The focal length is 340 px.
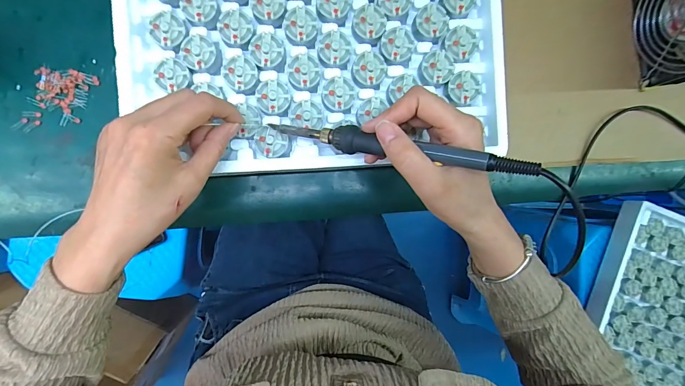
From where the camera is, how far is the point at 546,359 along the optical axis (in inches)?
11.93

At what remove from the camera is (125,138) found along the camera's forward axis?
0.221 meters

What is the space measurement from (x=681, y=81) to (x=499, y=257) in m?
0.282

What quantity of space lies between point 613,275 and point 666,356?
181 millimetres

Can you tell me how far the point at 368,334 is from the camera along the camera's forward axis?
360 mm

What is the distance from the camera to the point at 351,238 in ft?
1.727

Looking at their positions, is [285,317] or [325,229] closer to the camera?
[285,317]

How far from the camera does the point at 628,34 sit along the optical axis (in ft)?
1.194

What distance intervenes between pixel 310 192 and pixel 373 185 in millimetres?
67

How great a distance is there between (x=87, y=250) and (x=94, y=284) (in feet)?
0.078

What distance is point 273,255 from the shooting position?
0.474 m

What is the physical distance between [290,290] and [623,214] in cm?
61.4

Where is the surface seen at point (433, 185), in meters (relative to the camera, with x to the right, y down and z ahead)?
(0.063, -0.005, 0.237)

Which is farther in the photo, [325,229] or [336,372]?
[325,229]

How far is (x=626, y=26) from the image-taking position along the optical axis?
0.365m

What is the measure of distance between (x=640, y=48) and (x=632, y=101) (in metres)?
0.057

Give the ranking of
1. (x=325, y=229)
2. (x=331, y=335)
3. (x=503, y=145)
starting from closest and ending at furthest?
1. (x=503, y=145)
2. (x=331, y=335)
3. (x=325, y=229)

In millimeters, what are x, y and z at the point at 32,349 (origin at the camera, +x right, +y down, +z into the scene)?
(-204, 103, 223)

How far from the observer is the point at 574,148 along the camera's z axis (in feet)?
1.208

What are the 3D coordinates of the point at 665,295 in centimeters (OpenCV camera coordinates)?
(58.1, 18.4, 60.9)

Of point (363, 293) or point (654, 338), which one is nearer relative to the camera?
point (363, 293)

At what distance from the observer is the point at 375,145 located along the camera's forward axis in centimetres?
25.4

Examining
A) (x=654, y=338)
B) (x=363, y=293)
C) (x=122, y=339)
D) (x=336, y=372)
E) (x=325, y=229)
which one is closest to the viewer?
(x=336, y=372)
